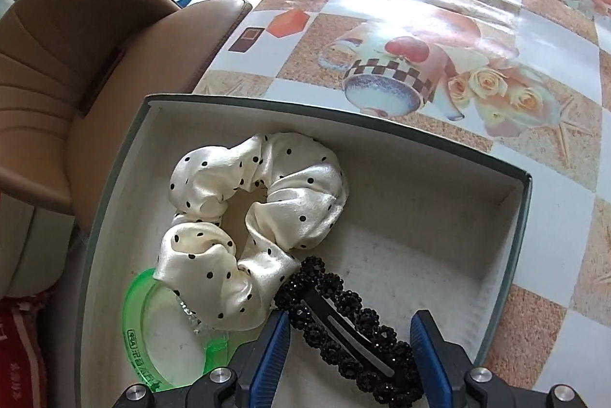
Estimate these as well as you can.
* **the black beaded hair clip at pixel (349, 337) physical width (cm):** 3
* **the tray distance to camera (cm):** 13
